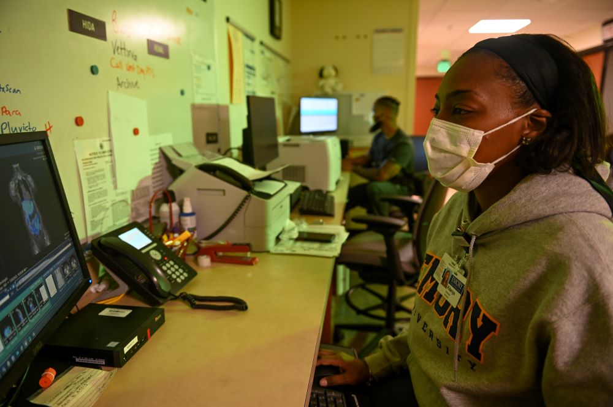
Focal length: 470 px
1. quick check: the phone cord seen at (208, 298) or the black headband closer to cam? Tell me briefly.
Closer: the black headband
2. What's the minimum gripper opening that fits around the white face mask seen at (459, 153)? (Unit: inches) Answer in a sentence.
I'd put it at 6.0 in.
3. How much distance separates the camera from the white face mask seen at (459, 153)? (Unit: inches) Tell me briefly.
Depth: 30.0 in.
